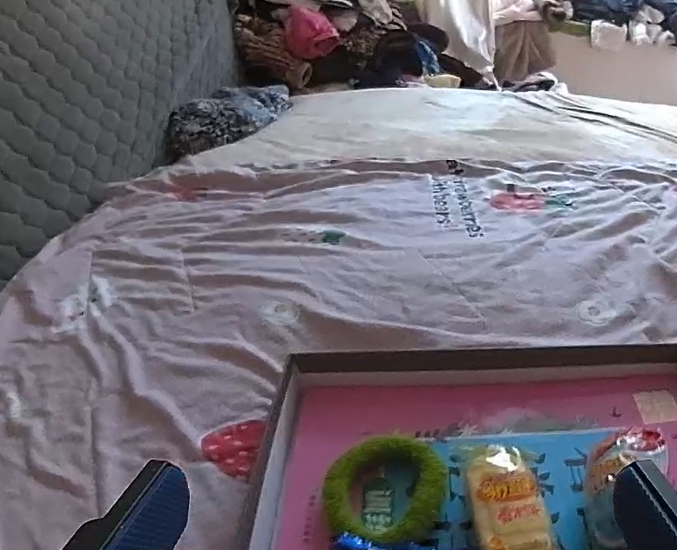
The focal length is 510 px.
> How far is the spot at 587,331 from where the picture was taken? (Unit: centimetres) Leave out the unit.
38.3
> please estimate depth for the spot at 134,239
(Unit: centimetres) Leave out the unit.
60.9
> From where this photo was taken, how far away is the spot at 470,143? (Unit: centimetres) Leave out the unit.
91.9
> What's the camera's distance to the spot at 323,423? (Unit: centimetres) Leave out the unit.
33.7
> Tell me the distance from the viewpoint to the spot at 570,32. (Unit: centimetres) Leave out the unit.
221.9
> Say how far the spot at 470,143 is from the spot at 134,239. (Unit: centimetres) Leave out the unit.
62.1
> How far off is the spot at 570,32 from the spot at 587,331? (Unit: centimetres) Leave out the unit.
244.4
